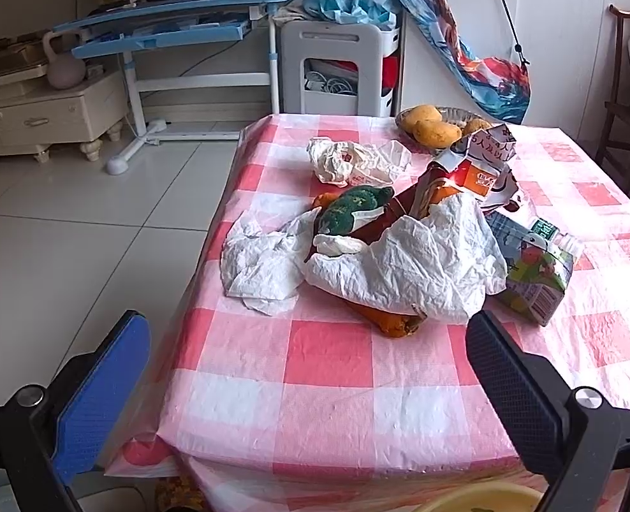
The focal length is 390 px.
Do you think the torn red-and-white carton seen at [484, 165] or the table seen at [437, 384] is closer to the camera?
the table
At what distance from the camera does the crumpled white plastic bag seen at [409, 264] appear?
approx. 10.4 inches
Looking at this photo, what's the depth of the orange wrapper seen at [387, 321]?
approx. 10.5 inches
Would you say the green-and-white packet seen at [352, 207] or point [60, 214] is farther from the camera?
point [60, 214]
